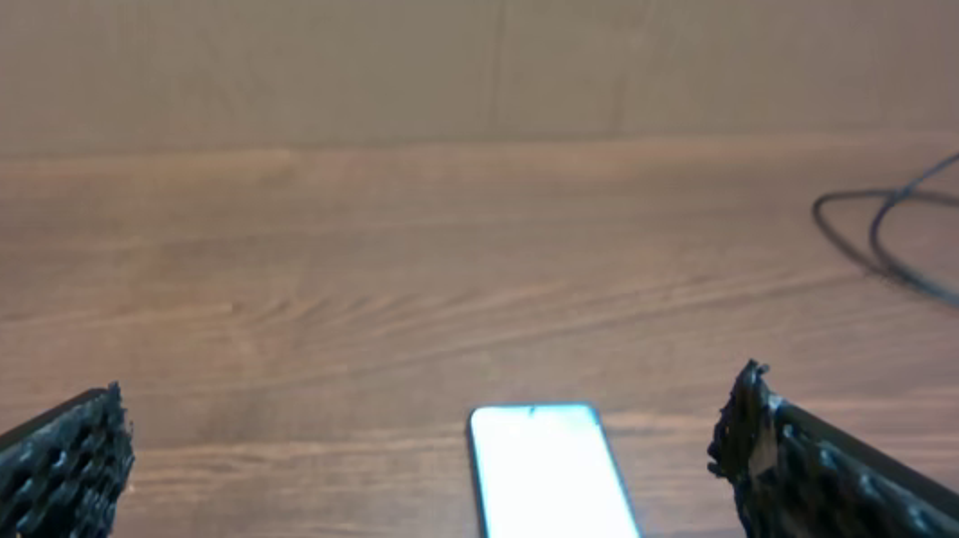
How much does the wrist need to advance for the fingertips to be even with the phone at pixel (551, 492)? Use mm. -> 142 mm.
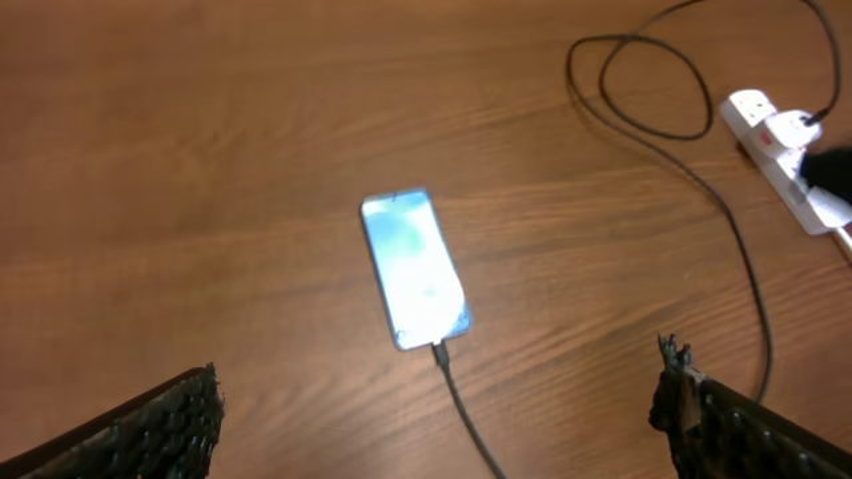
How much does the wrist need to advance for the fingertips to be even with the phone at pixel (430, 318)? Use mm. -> 270 mm.
